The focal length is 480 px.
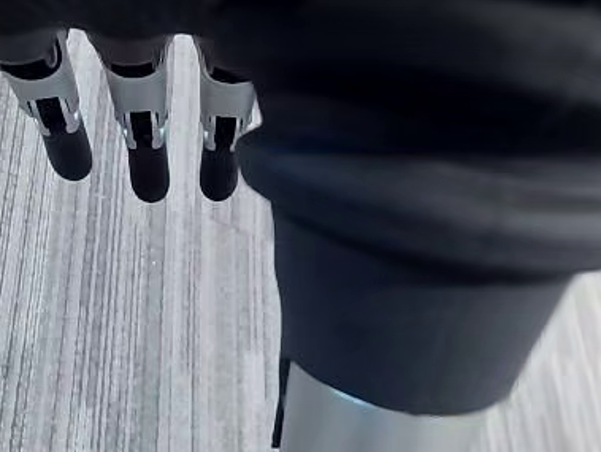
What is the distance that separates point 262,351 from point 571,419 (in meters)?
1.012

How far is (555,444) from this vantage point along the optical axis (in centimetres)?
113.6

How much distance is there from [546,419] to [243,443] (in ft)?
2.913

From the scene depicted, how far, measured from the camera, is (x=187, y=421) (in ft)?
1.572

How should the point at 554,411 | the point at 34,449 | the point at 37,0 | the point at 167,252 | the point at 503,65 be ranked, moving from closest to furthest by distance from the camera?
the point at 503,65 → the point at 37,0 → the point at 34,449 → the point at 167,252 → the point at 554,411

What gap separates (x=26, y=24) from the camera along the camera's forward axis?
0.077m

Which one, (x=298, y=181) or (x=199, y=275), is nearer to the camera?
(x=298, y=181)

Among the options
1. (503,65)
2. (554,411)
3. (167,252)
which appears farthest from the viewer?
(554,411)

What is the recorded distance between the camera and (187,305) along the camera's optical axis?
52.9 cm

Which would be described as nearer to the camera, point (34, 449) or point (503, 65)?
point (503, 65)

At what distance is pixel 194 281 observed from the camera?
54.8cm

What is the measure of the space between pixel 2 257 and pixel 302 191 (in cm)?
43.3

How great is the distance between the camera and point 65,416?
39.2 cm

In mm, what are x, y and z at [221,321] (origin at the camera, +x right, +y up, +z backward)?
(-95, -113, -557)

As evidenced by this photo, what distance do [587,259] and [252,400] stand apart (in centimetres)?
54.3

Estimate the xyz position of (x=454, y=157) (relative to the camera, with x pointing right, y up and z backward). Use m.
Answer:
(0.016, 0.007, -0.053)

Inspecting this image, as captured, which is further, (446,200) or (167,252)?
(167,252)

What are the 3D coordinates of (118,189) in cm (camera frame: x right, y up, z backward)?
(-20.2, 4.1, -51.3)

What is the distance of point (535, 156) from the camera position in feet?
0.175

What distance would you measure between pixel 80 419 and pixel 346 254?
43.5 centimetres

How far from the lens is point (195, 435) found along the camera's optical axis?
482 millimetres

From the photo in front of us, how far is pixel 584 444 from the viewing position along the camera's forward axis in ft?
4.097

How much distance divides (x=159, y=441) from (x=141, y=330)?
0.368 ft
